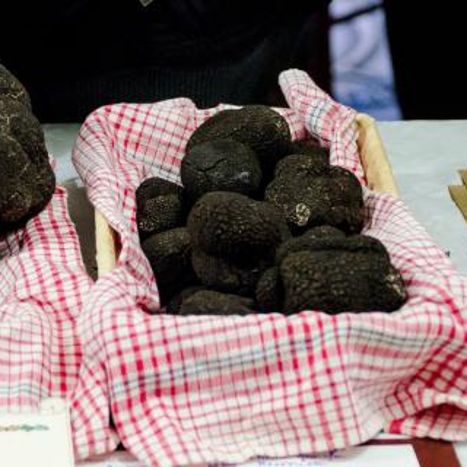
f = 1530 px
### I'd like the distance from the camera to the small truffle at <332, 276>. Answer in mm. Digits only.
809

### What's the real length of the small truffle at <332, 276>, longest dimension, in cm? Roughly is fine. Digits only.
7

